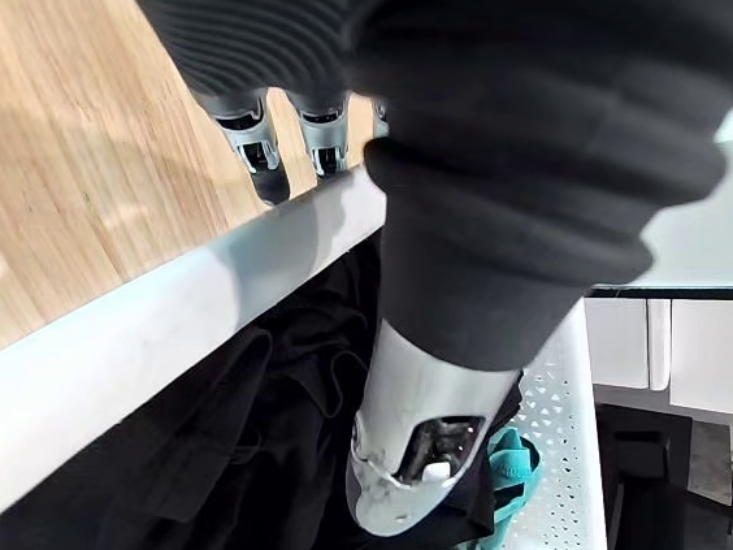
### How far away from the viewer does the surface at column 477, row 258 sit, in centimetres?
5 cm

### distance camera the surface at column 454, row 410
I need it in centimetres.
7 cm

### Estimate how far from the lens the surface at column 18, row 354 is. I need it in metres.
0.07 m

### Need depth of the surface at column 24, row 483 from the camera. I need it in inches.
3 in

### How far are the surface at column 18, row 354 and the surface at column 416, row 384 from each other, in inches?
3 in

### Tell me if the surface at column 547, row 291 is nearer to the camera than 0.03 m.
No

